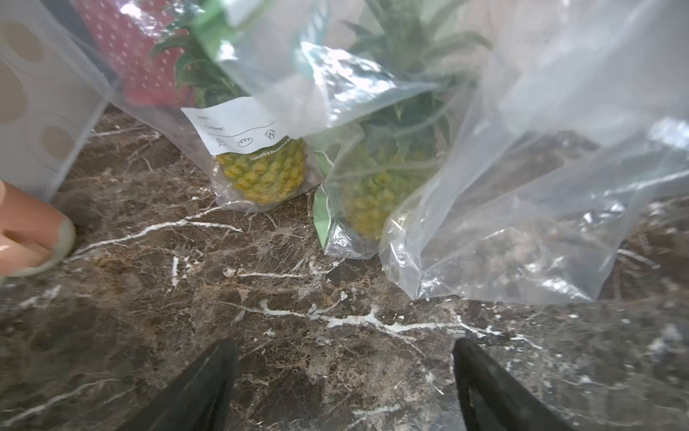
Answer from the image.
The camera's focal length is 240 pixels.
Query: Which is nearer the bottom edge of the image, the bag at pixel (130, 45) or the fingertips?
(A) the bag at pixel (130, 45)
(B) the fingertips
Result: (B) the fingertips
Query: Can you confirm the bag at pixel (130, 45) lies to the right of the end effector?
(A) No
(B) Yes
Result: (A) No
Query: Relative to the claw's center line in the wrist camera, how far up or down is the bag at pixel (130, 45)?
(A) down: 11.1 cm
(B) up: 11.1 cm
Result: (B) up: 11.1 cm
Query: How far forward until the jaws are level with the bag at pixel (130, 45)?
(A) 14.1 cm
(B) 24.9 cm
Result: (A) 14.1 cm
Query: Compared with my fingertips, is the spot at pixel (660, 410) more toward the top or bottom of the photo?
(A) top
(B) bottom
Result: (B) bottom
